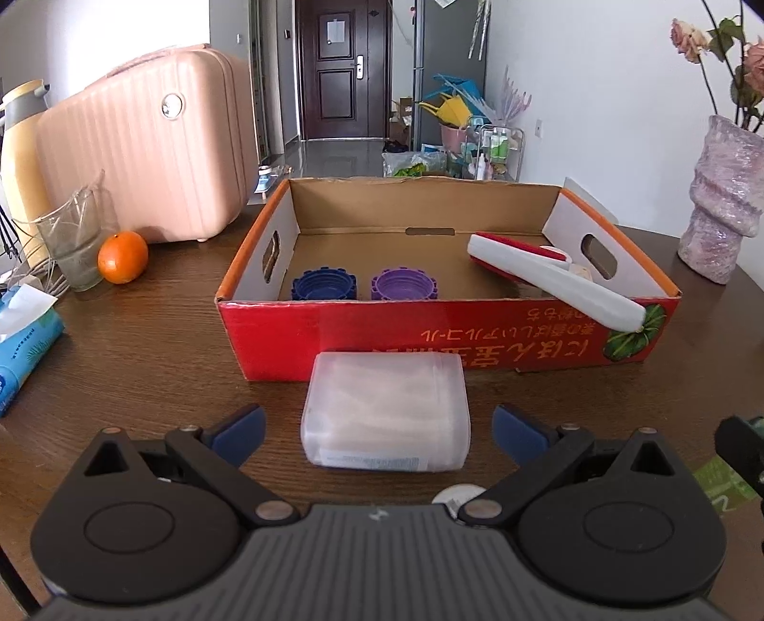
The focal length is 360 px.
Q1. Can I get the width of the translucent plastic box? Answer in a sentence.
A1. A grasp on the translucent plastic box requires a jaw opening of about 83 millimeters.

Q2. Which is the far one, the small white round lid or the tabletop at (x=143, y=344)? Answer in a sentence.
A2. Given the small white round lid and the tabletop, the farther one from the lens is the tabletop.

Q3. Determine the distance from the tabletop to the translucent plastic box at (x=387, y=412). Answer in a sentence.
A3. A straight line from the tabletop to the translucent plastic box would be 226 millimeters long.

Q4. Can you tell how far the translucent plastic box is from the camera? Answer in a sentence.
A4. In camera coordinates, the translucent plastic box has a depth of 173 millimeters.

